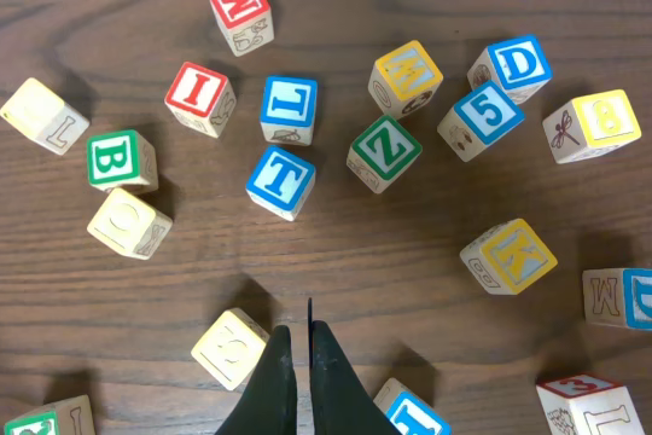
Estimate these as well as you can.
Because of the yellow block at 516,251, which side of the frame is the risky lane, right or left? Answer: right
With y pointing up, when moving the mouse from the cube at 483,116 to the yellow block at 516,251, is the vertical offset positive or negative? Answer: negative
